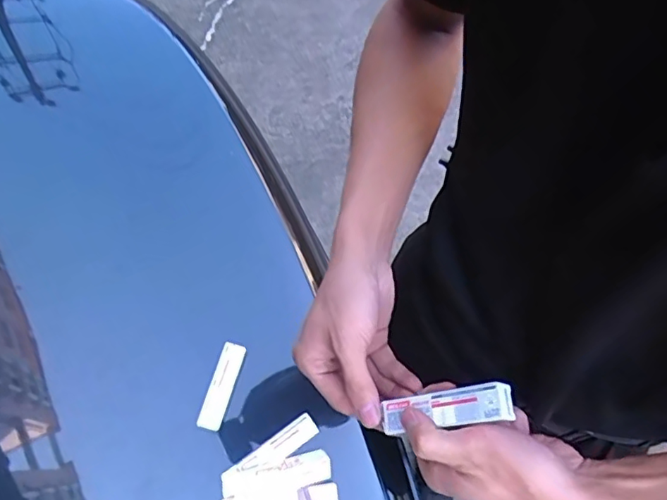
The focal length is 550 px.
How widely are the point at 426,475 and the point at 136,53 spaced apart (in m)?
1.225

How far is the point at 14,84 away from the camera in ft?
7.949

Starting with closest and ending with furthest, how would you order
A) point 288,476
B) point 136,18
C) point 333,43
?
point 288,476
point 136,18
point 333,43

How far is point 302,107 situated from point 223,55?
0.416m

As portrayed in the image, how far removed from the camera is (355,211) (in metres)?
0.467

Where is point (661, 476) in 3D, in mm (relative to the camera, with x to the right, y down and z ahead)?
(219, 152, 368)

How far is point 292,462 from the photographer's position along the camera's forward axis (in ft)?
2.001

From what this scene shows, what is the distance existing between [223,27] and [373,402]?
216.9cm

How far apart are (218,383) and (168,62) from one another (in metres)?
1.041

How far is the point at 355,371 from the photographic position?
1.395 feet

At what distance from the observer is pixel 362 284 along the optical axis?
17.49 inches

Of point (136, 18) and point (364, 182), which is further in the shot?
point (136, 18)

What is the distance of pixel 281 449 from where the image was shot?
62.0cm

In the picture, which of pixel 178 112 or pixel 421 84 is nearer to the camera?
pixel 421 84

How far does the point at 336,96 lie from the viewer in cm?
201.1

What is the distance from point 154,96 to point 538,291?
4.408 feet

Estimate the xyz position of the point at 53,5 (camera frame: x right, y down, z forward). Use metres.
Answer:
(-0.527, -0.461, 1.032)

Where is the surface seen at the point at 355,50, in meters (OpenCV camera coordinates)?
(0.082, -0.764, 2.098)

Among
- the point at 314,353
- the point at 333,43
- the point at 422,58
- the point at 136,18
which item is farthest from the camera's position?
the point at 333,43

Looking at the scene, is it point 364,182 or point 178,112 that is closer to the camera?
point 364,182

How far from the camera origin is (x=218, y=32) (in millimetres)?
2254

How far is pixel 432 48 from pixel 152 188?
151.2cm

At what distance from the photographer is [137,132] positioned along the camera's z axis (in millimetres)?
1608
